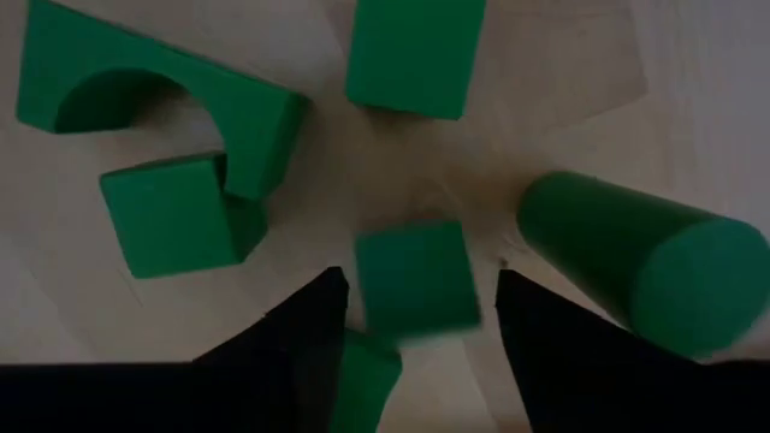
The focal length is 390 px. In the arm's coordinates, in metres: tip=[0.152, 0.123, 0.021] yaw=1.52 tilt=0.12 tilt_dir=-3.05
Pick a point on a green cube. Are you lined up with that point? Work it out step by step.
Green cube: at (418, 279)
Spot straight below the gripper: (425, 284)
Gap right in the image ≈ -0.002 m
Gap up in the image ≈ 0.002 m
Image right, in the arm's axes = (cos(yaw), sin(yaw)) = (cos(1.52), sin(1.52)) = (0.051, 0.999)
Image up, in the arm's axes = (-sin(yaw), cos(yaw)) = (-0.999, 0.051)
Move = gap right × image right + gap up × image up = -0.002 × (0.051, 0.999) + 0.002 × (-0.999, 0.051) = (-0.002, -0.002) m
Target = tip + move = (0.152, 0.123) + (-0.002, -0.002) = (0.150, 0.121) m
Distance to move = √((-0.002)² + (-0.002)²) = 0.003 m
Lined up (within 0.02 m)? 0.003 < 0.02, so yes
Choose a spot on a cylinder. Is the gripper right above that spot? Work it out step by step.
Cylinder: at (632, 257)
Spot straight below the gripper: (425, 284)
Gap right in the image ≈ 0.039 m
Gap up in the image ≈ 0.018 m
Image right, in the arm's axes = (cos(yaw), sin(yaw)) = (cos(1.52), sin(1.52)) = (0.051, 0.999)
Image up, in the arm's axes = (-sin(yaw), cos(yaw)) = (-0.999, 0.051)
Move = gap right × image right + gap up × image up = 0.039 × (0.051, 0.999) + 0.018 × (-0.999, 0.051) = (-0.016, 0.040) m
Target = tip + move = (0.152, 0.123) + (-0.016, 0.040) = (0.136, 0.163) m
Distance to move = √((-0.016)² + 0.040²) = 0.043 m
Lined up (within 0.02 m)? 0.043 ≥ 0.02, so no
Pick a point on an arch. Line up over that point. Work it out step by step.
Arch: at (221, 99)
Spot straight below the gripper: (425, 284)
Gap right in the image ≈ -0.052 m
Gap up in the image ≈ 0.048 m
Image right, in the arm's axes = (cos(yaw), sin(yaw)) = (cos(1.52), sin(1.52)) = (0.051, 0.999)
Image up, in the arm's axes = (-sin(yaw), cos(yaw)) = (-0.999, 0.051)
Move = gap right × image right + gap up × image up = -0.052 × (0.051, 0.999) + 0.048 × (-0.999, 0.051) = (-0.051, -0.049) m
Target = tip + move = (0.152, 0.123) + (-0.051, -0.049) = (0.101, 0.074) m
Distance to move = √((-0.051)² + (-0.049)²) = 0.071 m
Lined up before moving (within 0.02 m)? 0.071 ≥ 0.02, so no
